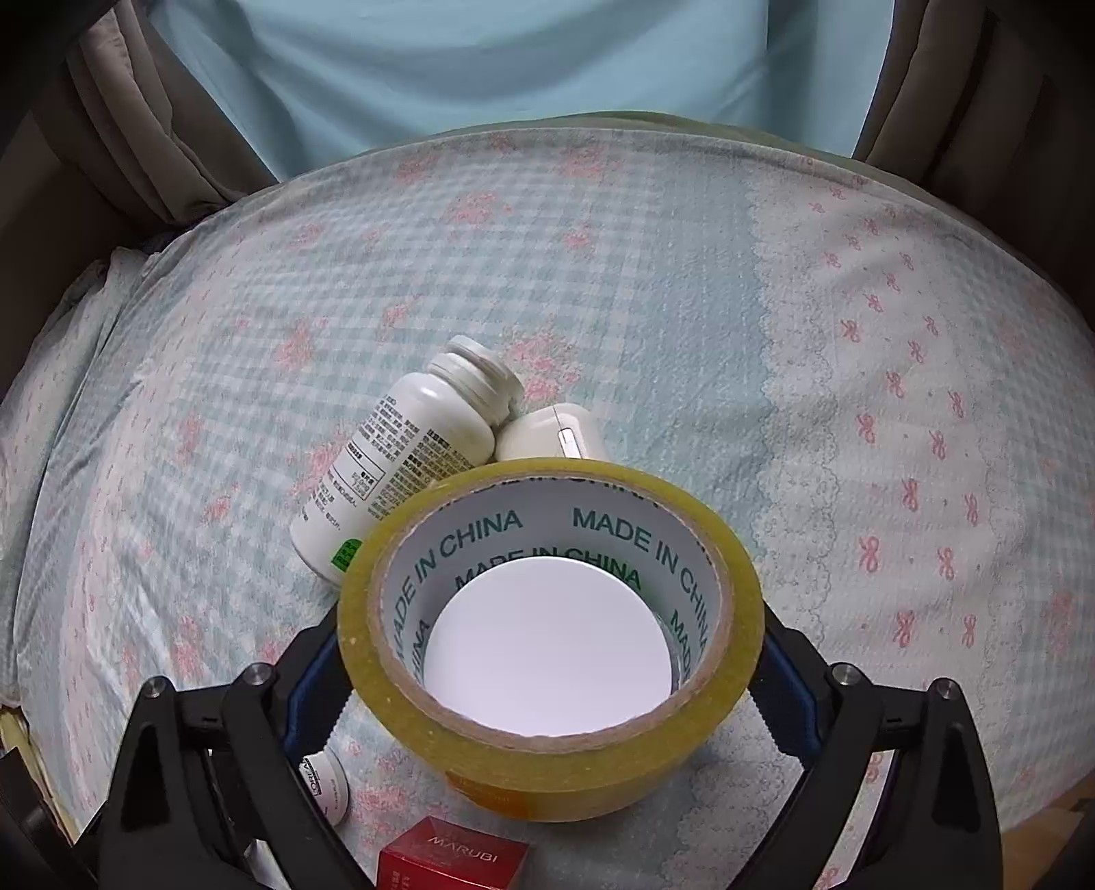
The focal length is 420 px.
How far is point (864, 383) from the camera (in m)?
0.16
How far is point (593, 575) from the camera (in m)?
0.11
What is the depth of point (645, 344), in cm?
19.1
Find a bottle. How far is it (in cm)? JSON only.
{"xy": [404, 466], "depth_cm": 14.1}
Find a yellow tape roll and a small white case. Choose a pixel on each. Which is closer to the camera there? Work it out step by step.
Yellow tape roll: pixel (548, 754), depth ≈ 6.1 cm
Small white case: pixel (555, 432), depth ≈ 16.2 cm
Depths: 6.1 < 16.2
Answer: yellow tape roll
